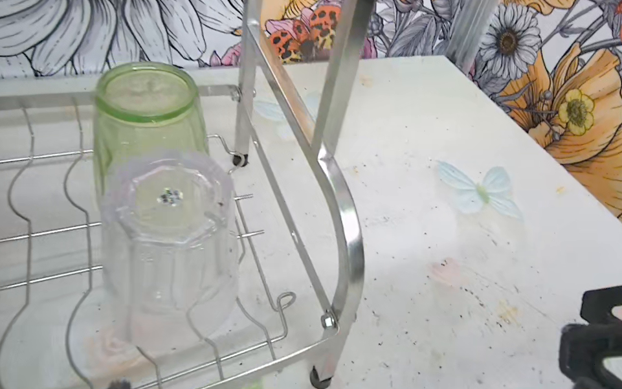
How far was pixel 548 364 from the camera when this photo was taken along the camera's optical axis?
14.85 inches

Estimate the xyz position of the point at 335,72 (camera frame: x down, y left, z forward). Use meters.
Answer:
(-0.063, -0.014, 0.235)

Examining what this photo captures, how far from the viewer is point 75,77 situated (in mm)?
532

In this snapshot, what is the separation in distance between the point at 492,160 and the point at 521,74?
0.227m

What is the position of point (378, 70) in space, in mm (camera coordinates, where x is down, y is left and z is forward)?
(-186, -110, 671)

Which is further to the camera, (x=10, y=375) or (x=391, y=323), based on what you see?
(x=391, y=323)

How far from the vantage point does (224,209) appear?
0.253 meters

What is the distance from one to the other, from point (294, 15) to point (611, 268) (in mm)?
507

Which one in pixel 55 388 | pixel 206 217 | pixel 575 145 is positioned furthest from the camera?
pixel 575 145

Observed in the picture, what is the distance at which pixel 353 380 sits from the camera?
1.122 feet

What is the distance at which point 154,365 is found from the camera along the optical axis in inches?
12.86

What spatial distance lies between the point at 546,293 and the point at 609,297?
21.5cm

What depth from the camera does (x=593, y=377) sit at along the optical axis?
0.519 feet

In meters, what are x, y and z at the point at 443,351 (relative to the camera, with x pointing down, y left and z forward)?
(0.123, -0.113, 0.370)

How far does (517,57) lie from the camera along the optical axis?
27.47 inches

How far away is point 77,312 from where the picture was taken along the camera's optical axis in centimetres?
34.5

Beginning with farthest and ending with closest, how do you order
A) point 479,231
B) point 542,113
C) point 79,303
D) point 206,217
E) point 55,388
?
1. point 542,113
2. point 479,231
3. point 79,303
4. point 55,388
5. point 206,217

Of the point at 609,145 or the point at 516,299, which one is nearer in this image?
the point at 516,299

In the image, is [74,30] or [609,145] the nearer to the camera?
[74,30]

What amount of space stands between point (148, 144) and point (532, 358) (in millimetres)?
353

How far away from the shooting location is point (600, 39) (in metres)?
0.570

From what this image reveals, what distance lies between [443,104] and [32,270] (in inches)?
20.79

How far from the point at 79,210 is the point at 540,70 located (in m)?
0.660
